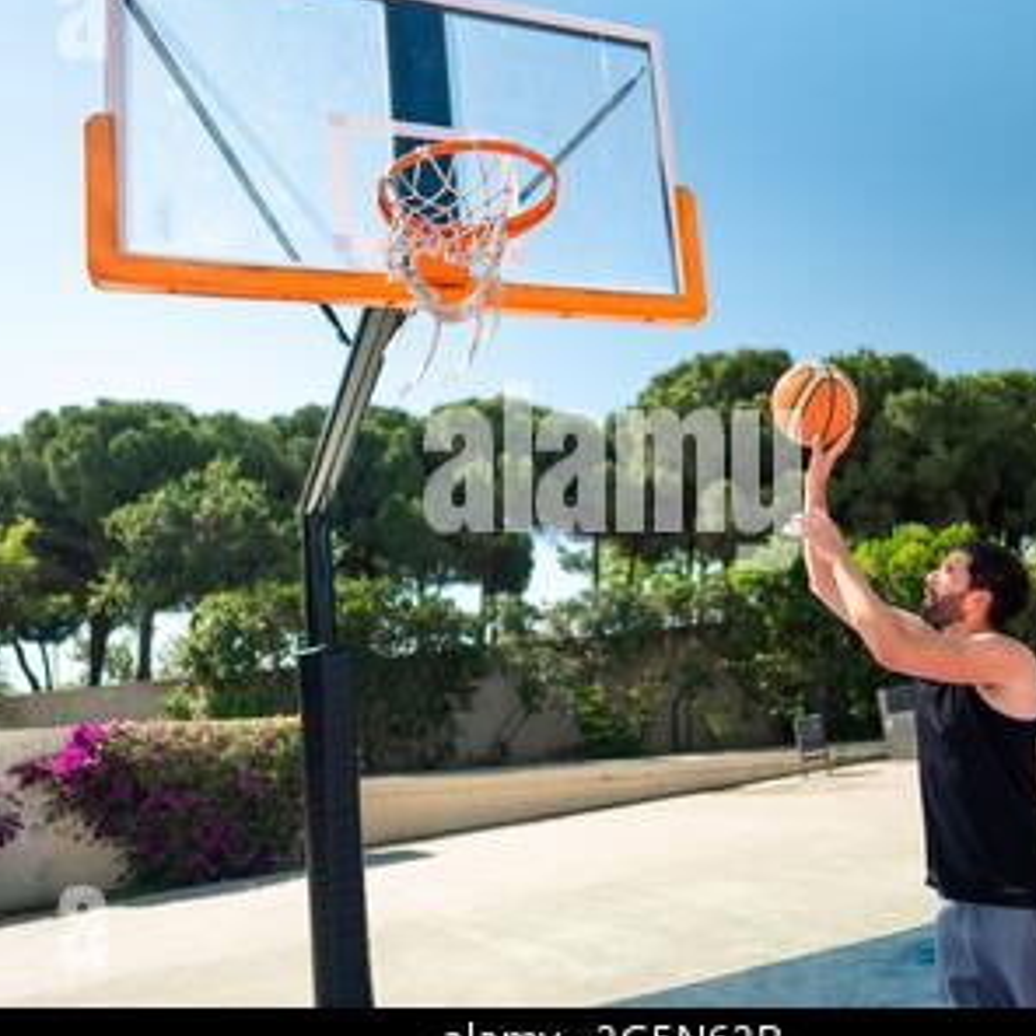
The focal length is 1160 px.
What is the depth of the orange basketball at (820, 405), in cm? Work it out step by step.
Edge pixels: (813, 359), (813, 448)
Physical span: about 28.9 cm
Apparent span = 448 - 359 = 89 px
Depth = focal length * physical span / apparent span = 1160 * 28.9 / 89 = 376.7 cm
